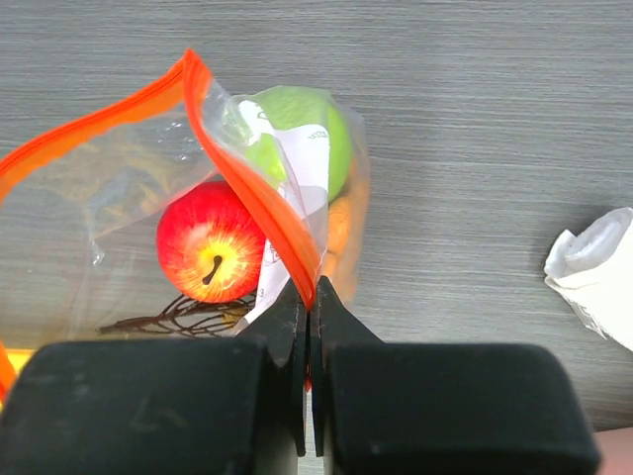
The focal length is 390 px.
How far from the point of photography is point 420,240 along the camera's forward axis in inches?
13.47

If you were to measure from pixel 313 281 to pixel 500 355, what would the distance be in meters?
0.096

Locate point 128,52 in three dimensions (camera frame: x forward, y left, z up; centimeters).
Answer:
(35.9, 17.8, 17.2)

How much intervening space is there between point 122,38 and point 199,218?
0.242m

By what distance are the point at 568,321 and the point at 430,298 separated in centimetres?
12.0

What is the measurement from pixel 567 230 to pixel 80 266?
444 millimetres

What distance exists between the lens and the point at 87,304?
365 mm

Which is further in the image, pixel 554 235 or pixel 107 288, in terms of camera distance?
pixel 107 288

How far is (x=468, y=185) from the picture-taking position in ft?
1.110

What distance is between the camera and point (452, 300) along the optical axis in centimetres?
34.1

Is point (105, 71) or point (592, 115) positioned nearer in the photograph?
point (592, 115)

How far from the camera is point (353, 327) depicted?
0.092 metres

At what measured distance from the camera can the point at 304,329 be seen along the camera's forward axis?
0.090 meters

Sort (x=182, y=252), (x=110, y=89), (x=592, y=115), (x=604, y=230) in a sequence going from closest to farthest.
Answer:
(x=182, y=252) → (x=604, y=230) → (x=592, y=115) → (x=110, y=89)

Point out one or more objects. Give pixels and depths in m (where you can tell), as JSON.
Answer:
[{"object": "green apple", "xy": [338, 148]}, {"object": "red apple", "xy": [211, 242], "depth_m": 0.235}]

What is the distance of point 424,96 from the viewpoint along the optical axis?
34.0cm

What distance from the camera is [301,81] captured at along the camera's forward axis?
0.348 m

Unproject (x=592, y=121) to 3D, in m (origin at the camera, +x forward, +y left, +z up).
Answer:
(0.330, -0.237, 0.100)
